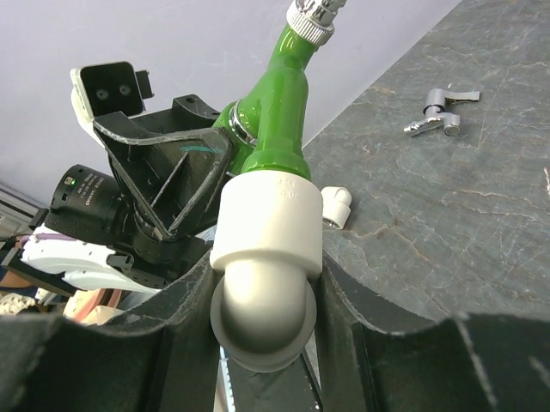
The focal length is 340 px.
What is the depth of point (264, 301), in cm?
10.0
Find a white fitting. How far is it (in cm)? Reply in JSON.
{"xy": [268, 240], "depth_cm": 10.0}
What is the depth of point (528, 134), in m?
0.371
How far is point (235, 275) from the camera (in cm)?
10.3
